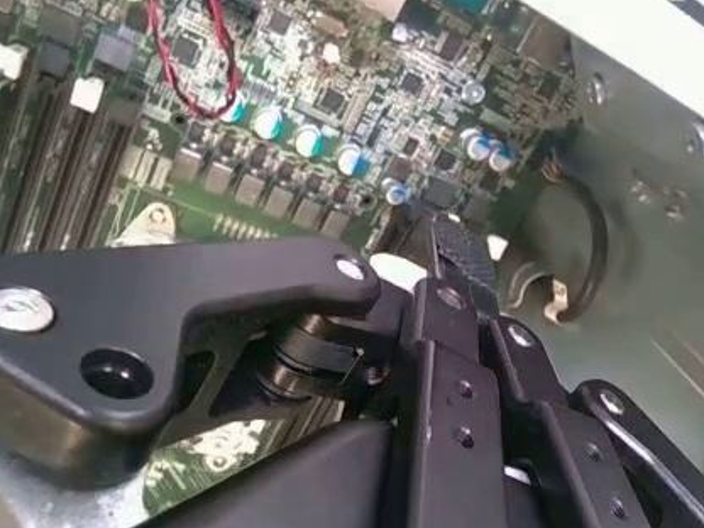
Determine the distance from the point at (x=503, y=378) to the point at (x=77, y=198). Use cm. 16 cm.
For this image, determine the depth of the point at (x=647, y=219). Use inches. 7 in.
